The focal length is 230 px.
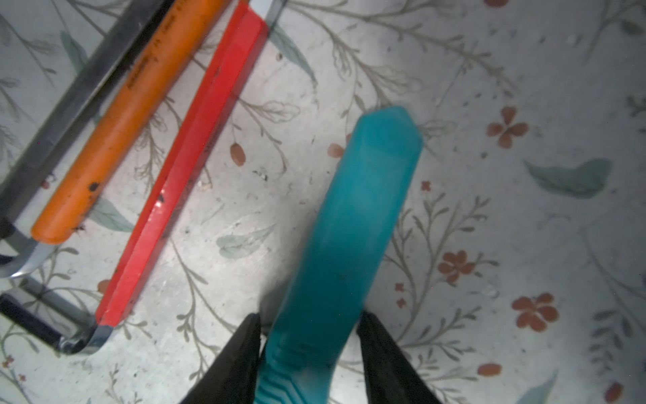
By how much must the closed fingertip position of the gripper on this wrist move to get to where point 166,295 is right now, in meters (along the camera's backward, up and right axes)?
(-0.007, 0.009, -0.064)

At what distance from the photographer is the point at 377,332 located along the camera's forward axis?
79 millimetres

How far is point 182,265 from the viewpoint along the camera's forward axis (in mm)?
98

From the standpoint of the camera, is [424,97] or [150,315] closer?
[424,97]

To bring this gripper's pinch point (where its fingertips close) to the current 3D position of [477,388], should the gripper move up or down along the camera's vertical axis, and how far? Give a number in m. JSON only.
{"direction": "down", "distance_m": 0.026}

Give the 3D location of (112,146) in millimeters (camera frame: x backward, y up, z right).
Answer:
(-83, 17, -73)

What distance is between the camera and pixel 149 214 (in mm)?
84

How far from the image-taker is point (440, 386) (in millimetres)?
98

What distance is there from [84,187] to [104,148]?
0.057 ft

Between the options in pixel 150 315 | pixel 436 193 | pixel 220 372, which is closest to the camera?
pixel 220 372

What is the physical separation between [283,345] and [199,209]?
0.059 meters

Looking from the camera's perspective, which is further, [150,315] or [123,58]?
[150,315]

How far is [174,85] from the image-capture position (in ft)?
0.280

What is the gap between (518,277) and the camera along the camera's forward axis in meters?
0.087

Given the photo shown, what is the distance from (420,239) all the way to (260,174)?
0.218ft

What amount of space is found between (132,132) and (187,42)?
37mm

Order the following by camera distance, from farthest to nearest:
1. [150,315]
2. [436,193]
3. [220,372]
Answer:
[150,315] → [436,193] → [220,372]

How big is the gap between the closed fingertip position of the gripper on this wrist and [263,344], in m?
0.024

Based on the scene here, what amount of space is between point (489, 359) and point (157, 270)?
0.478 ft

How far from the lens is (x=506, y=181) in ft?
0.267

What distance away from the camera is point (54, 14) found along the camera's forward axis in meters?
0.084

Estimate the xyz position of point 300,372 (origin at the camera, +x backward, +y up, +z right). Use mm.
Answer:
(-83, -60, -4)

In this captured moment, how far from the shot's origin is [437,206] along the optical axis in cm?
8.5

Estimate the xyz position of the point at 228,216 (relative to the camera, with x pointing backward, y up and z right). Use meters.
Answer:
(-0.092, -0.007, -0.034)

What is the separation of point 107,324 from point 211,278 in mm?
46

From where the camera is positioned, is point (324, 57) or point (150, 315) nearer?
point (324, 57)

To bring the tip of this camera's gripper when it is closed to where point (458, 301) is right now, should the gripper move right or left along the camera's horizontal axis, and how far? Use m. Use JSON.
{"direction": "right", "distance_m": 0.060}
